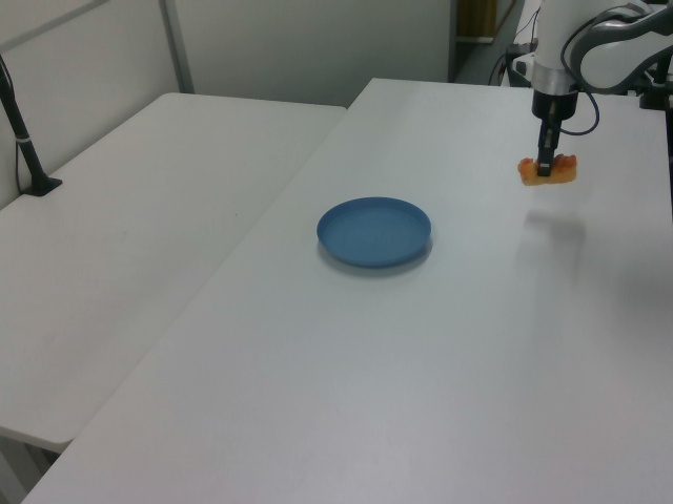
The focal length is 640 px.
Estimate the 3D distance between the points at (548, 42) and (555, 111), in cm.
12.8
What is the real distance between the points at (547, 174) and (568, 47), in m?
0.27
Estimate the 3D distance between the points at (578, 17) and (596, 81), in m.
0.12
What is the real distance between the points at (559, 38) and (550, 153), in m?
0.21
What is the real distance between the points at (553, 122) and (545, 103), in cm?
3.9
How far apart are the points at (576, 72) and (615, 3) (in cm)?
12.5
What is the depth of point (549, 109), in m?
1.11
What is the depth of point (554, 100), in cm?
111.7
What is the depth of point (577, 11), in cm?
98.4
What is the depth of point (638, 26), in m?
0.89
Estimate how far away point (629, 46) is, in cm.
90.1
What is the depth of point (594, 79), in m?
0.94
